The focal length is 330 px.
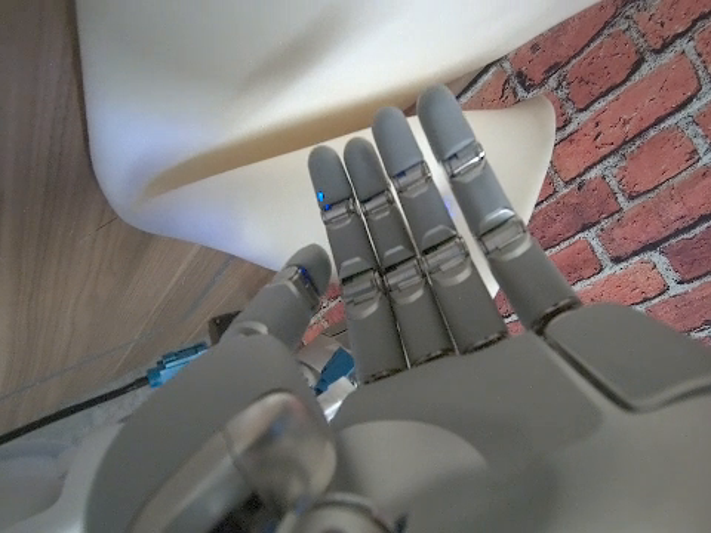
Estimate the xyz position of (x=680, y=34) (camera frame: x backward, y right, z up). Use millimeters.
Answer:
(-381, 403, 264)

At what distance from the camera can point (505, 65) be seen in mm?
490

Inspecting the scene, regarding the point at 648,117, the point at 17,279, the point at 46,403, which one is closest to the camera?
the point at 17,279

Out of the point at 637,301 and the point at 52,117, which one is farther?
the point at 637,301

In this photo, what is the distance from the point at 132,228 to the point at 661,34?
64.1 centimetres

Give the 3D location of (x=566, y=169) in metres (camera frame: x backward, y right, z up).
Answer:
(-0.475, 0.320, 0.134)

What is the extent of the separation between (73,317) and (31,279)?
0.12 m

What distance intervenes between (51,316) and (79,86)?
0.940 feet

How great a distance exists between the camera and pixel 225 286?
0.66 m

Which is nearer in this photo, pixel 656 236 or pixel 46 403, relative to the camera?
pixel 656 236

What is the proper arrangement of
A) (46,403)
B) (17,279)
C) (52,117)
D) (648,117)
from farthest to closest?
(46,403), (648,117), (17,279), (52,117)

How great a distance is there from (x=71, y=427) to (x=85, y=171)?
2.223ft

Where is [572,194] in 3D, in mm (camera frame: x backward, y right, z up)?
(-477, 332, 100)

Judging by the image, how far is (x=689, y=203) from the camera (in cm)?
40.8

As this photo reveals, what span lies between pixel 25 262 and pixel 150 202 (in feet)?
0.48

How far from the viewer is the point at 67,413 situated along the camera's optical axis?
27.34 inches

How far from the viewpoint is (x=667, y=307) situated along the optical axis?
0.45m

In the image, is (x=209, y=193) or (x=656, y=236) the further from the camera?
(x=656, y=236)

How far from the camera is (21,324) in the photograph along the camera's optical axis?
36.1 cm

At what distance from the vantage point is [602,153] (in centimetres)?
44.7

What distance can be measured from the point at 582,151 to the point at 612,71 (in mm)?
96

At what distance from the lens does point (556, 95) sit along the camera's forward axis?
1.519 feet

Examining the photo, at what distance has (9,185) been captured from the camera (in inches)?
8.77
